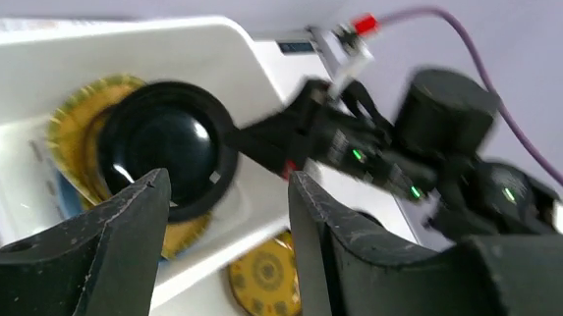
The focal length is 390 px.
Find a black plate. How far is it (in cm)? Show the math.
Pixel: (171, 126)
Edges: (109, 117), (232, 178)
Span in the image = sqrt((232 - 109)**2 + (178 - 117)**2) = 137 px
True span ~ 14.4 cm
Depth = focal length * true span / span in the image = 390 * 14.4 / 137 = 41.0 cm
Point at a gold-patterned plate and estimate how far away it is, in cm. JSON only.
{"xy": [262, 278], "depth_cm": 55.6}
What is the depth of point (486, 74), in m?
0.679
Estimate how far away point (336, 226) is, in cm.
8.9
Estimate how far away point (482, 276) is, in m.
0.033
